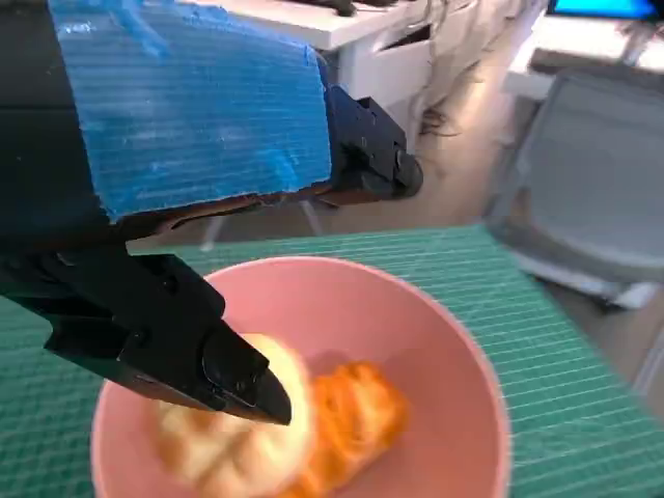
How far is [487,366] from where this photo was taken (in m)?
0.221

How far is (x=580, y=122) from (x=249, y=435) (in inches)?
36.30

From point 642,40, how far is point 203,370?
122.7 cm

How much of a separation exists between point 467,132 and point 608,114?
4.826 ft

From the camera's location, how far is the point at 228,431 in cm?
17.6

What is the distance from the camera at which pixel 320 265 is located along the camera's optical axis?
10.97 inches

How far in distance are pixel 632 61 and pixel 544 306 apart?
32.60 inches

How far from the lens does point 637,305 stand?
1.259 metres

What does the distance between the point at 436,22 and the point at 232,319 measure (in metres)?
1.878

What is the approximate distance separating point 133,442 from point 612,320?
4.794 feet

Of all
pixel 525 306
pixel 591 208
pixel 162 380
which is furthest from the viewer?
pixel 591 208

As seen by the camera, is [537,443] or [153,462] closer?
[153,462]

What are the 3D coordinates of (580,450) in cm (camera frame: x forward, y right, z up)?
(28.3, 17.6, -14.0)

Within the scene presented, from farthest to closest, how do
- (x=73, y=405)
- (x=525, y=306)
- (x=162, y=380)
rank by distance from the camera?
(x=525, y=306) > (x=73, y=405) > (x=162, y=380)

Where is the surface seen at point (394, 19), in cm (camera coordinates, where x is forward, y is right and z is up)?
(137.5, 21.8, 79.2)

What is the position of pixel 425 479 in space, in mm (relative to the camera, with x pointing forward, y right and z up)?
(214, 51, -121)

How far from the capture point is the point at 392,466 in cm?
23.3

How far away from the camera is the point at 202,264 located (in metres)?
0.401

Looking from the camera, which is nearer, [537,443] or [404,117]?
[537,443]

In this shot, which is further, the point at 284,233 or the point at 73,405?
the point at 284,233

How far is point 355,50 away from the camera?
119.2 centimetres

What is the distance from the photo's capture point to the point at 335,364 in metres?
0.288

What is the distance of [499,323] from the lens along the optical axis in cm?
37.6
